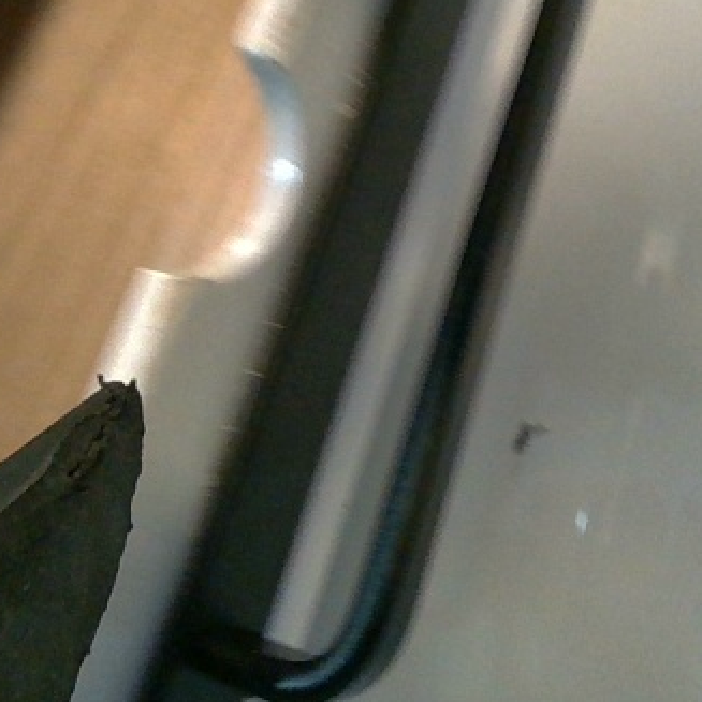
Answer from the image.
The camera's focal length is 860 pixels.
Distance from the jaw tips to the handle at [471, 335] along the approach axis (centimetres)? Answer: 3.7 cm
